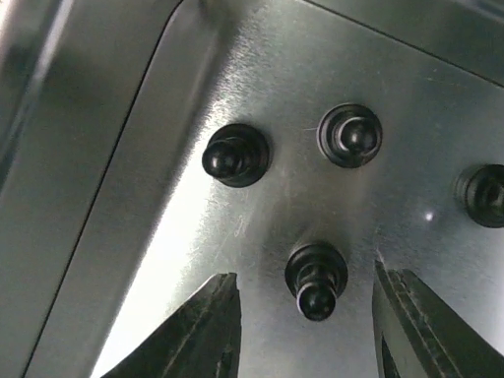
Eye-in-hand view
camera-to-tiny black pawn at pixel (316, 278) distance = 10cm.
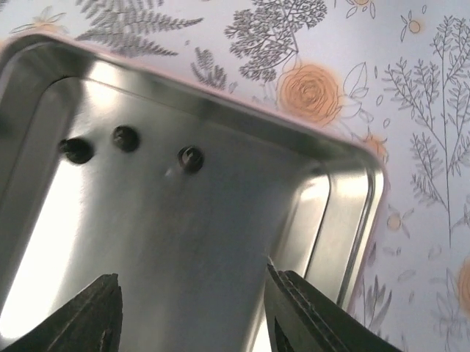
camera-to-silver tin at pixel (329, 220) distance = 18cm.
